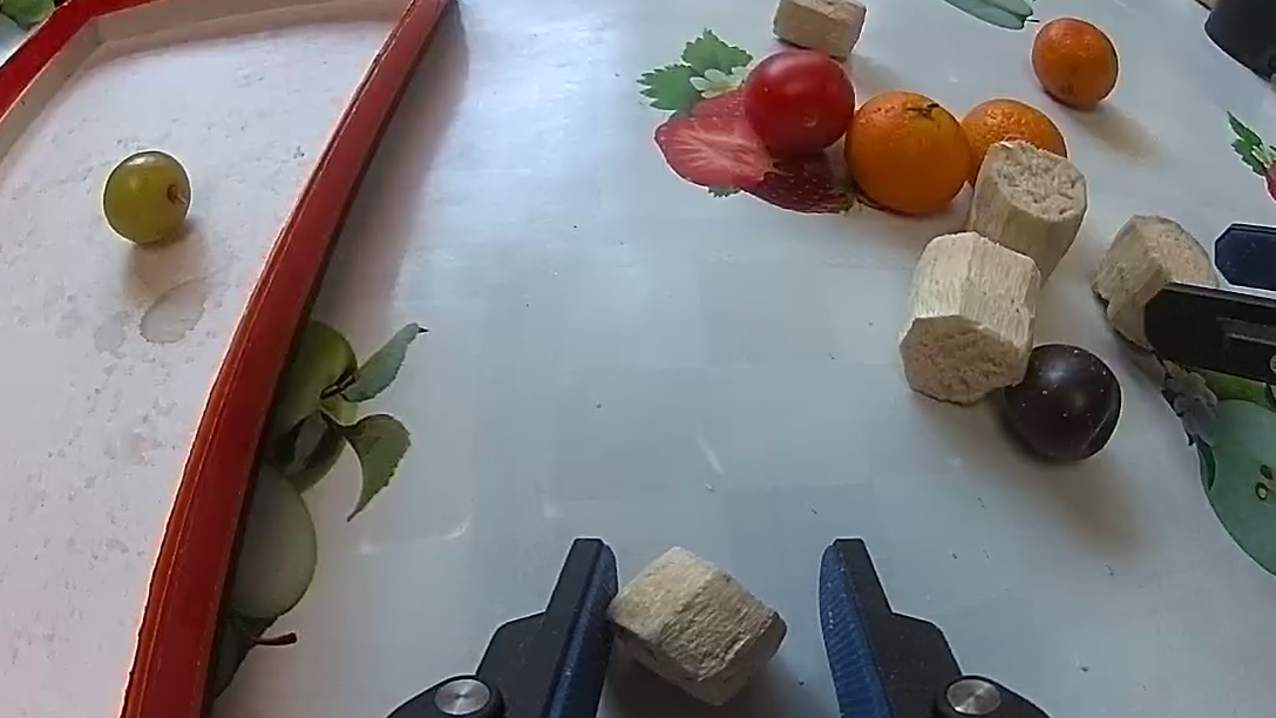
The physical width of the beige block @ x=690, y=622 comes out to 2.4 cm.
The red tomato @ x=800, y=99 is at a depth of 18.6 cm.
